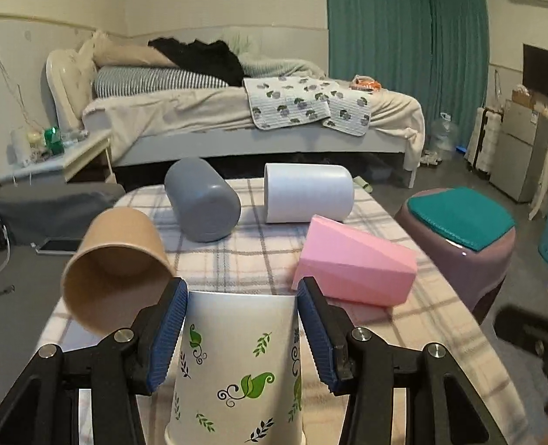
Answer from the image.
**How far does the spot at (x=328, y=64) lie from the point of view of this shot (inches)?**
100.9in.

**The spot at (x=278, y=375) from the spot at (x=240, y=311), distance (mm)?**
31mm.

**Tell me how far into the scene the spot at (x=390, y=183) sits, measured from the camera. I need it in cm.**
171.7cm.

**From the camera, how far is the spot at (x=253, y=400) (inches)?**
3.4in.

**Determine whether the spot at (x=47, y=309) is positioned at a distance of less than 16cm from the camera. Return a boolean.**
False

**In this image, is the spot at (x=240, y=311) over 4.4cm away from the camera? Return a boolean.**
True

